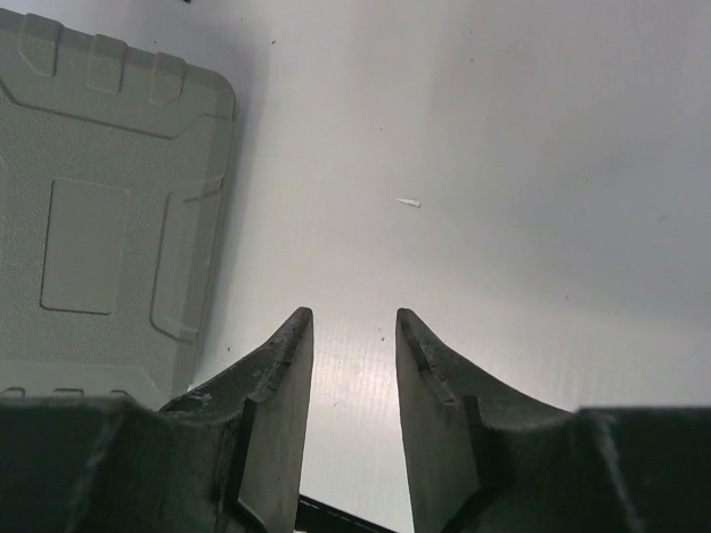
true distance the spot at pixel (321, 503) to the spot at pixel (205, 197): 188mm
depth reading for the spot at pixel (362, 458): 247mm
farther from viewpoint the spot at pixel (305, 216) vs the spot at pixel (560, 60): The spot at pixel (305, 216)
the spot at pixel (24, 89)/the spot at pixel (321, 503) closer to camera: The spot at pixel (24, 89)
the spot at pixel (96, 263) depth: 230mm
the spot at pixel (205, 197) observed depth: 237mm
